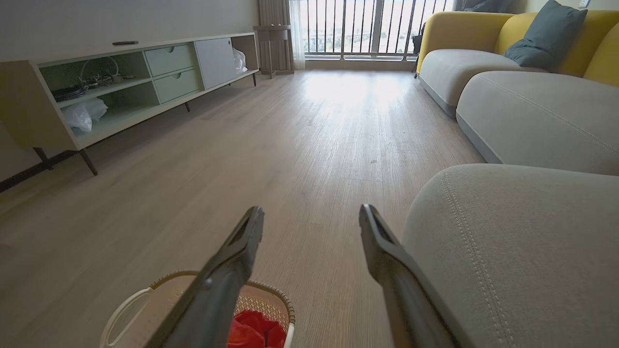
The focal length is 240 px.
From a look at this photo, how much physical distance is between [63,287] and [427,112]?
6.448 ft

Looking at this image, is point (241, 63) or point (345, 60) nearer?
point (241, 63)

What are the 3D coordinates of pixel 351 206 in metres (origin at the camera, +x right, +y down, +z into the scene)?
(0.152, 0.117, 0.857)

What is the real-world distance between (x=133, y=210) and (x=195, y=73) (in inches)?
43.20

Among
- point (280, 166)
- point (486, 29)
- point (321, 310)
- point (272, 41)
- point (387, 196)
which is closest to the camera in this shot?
point (321, 310)

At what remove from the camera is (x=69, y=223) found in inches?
32.28

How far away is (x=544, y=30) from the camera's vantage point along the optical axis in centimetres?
123.8

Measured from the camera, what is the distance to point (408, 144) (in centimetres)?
125.3

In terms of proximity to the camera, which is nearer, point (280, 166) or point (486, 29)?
point (280, 166)

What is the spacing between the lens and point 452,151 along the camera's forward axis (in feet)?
3.86

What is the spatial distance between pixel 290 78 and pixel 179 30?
50.28 inches

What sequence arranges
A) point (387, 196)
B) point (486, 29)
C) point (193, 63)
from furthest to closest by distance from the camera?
point (486, 29)
point (193, 63)
point (387, 196)

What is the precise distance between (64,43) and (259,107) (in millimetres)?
1127

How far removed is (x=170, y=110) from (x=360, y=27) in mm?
2574

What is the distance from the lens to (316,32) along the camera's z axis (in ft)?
10.58

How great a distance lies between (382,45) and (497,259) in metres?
3.49

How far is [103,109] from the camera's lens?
3.791ft

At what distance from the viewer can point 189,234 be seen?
0.76 m

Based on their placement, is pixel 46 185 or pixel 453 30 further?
pixel 453 30

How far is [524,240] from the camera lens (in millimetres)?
269

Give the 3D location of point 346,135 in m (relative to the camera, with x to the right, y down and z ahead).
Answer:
(0.213, -0.219, 1.375)

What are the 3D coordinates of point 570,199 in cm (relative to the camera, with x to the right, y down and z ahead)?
(35.0, 3.5, 30.6)

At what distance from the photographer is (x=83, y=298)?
1.910 ft
